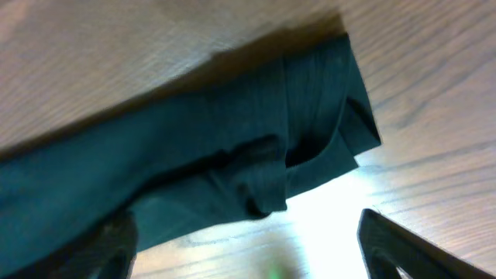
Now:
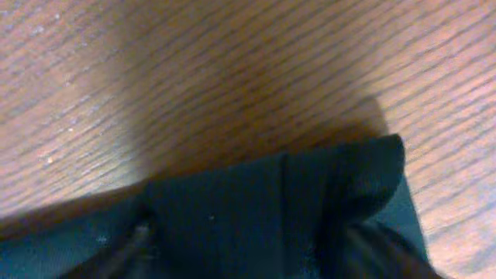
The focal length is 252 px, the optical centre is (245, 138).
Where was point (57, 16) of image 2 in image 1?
out of view
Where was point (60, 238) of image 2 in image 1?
[161, 109]
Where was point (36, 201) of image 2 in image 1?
[144, 89]
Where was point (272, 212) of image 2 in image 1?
[280, 87]
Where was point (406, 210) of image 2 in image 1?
[358, 84]
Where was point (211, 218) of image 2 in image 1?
[246, 92]
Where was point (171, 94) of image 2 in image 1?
[220, 18]
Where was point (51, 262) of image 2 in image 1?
[157, 123]
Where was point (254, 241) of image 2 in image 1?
[270, 104]
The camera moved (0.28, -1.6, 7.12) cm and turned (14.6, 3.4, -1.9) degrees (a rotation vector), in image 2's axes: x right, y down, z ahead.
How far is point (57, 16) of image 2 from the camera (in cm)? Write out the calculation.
Same point in image 1: out of view, so can't triangulate
Depth by eye ≈ 7.7 cm
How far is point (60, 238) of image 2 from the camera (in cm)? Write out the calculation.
Same point in image 1: (161, 109)
Lens distortion: small
Without the rotation = (161, 109) rotated by (-14.6, -3.4, 1.9) degrees = (144, 171)
Parallax in x = 144 - 60 = 84 px
Pixels from centre = 144 - 245 = -101 px
Depth = (focal length * move right - pixels from centre * move ahead) / parallax = (252 * 0.28 - (-101) * 7.12) / 84 = (70.56 - (-719.12)) / 84 = 789.68 / 84 = 9.4 cm
